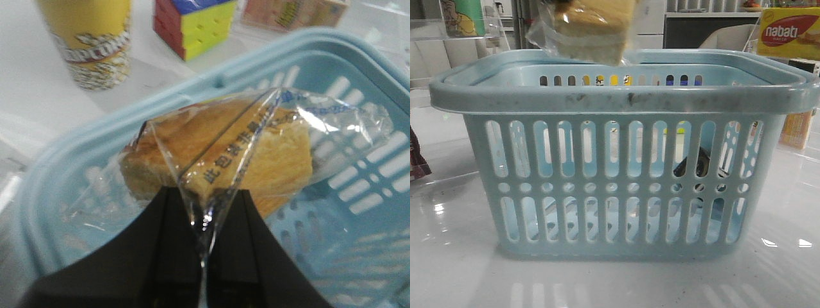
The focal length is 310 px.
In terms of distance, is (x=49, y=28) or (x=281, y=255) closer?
(x=281, y=255)

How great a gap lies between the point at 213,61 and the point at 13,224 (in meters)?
0.386

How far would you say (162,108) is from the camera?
0.784ft

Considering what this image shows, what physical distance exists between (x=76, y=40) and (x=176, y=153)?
0.310 metres

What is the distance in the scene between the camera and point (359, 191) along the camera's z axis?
0.355 meters

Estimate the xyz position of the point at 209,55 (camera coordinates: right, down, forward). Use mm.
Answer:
(7, -139, 515)

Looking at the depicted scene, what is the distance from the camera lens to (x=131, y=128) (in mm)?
237

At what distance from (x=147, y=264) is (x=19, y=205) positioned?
16.0 cm

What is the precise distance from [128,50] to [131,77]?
5.5 centimetres

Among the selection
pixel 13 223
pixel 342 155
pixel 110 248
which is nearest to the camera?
pixel 110 248

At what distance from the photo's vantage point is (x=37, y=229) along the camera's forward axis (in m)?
0.186

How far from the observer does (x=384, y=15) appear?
60.5cm

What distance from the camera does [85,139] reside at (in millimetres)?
220

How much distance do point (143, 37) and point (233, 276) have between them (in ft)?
1.650

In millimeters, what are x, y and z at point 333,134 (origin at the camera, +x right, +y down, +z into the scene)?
(63, -3, 155)

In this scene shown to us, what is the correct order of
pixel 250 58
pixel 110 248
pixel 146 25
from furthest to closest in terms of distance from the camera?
pixel 146 25, pixel 250 58, pixel 110 248

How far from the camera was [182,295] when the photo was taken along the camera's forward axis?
0.073 metres

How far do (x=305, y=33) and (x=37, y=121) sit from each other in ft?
1.181

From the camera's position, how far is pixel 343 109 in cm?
16.1

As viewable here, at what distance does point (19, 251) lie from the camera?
18.3cm

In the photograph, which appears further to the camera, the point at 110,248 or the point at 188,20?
the point at 188,20

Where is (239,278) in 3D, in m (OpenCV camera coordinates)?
(0.008, 0.031, 0.071)

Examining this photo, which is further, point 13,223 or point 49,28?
point 49,28
